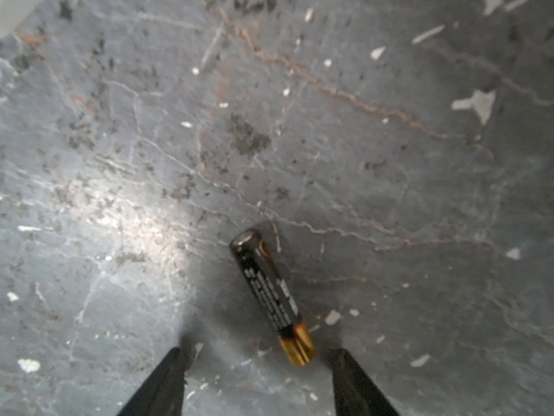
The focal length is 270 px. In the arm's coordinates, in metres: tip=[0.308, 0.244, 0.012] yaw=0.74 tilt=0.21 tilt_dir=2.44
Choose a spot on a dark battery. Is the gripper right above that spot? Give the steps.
Dark battery: pixel (272, 295)
Going straight down, the gripper lands at: (257, 356)
Offset right in the image ≈ 0.005 m
Offset up in the image ≈ 0.026 m
Image right, in the arm's axes = (cos(yaw), sin(yaw)) = (cos(0.74), sin(0.74)) = (0.738, 0.674)
Image up, in the arm's axes = (-sin(yaw), cos(yaw)) = (-0.674, 0.738)
Move = offset right · image right + offset up · image up = 0.005 · (0.738, 0.674) + 0.026 · (-0.674, 0.738) = (-0.014, 0.023) m
Goal = tip + move = (0.308, 0.244) + (-0.014, 0.023) = (0.294, 0.267) m
Distance to move = √((-0.014)² + 0.023²) = 0.027 m
Lined up (within 0.02 m)? 0.027 ≥ 0.02, so no
